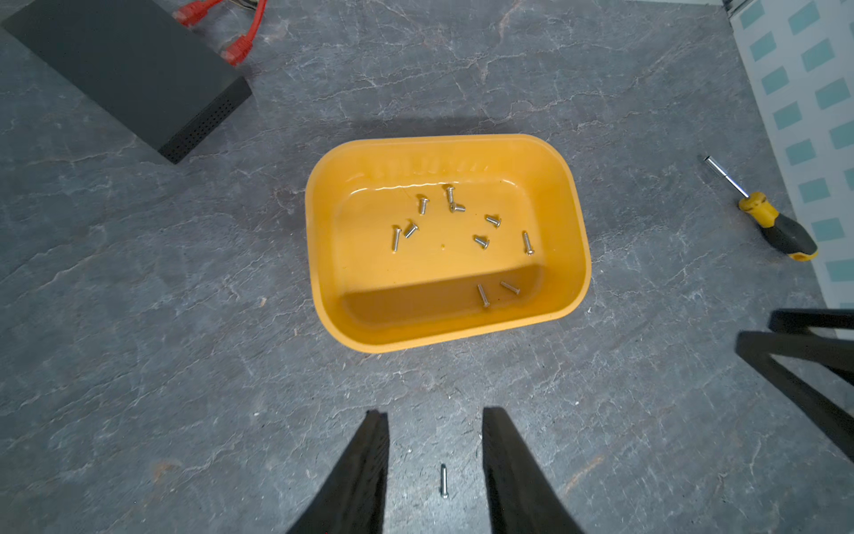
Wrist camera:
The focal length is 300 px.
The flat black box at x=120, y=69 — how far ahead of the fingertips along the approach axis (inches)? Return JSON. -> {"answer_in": 9.4}
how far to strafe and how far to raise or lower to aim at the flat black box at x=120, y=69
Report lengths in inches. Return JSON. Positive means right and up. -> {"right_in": -10.6, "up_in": 4.3}
